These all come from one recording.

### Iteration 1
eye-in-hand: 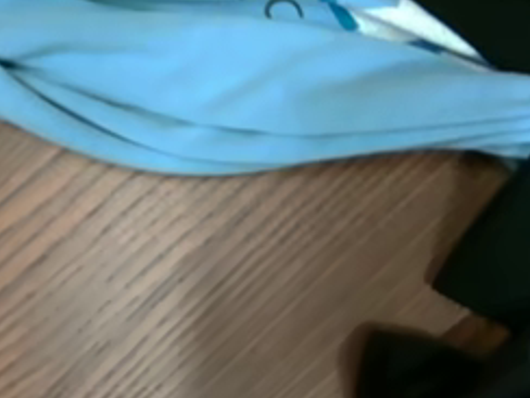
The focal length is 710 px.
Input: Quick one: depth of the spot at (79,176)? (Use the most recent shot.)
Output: 285 millimeters
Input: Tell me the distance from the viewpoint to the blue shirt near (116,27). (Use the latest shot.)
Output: 271 millimeters

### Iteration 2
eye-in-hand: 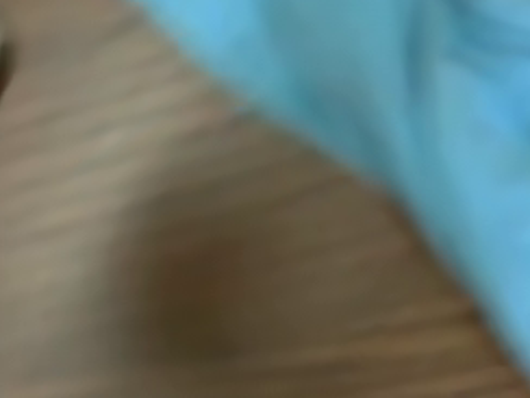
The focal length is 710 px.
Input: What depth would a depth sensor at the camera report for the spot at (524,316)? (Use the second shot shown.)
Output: 238 millimeters
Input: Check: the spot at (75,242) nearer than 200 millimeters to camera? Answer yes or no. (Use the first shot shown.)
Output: no

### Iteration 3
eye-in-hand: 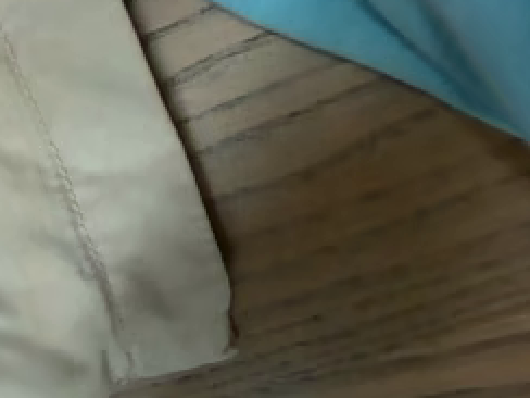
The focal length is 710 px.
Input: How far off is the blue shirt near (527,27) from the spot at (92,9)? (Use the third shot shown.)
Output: 86 millimeters
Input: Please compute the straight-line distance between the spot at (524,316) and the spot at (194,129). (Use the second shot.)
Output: 123 millimeters

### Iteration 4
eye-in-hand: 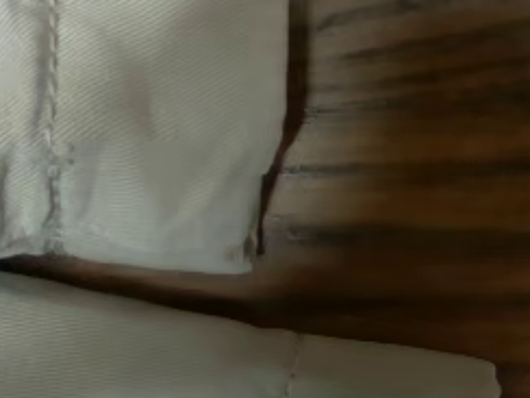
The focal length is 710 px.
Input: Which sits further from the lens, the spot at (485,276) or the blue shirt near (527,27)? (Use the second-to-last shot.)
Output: the spot at (485,276)
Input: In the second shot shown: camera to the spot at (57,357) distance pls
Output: 238 millimeters
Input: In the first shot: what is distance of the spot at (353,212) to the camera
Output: 289 millimeters
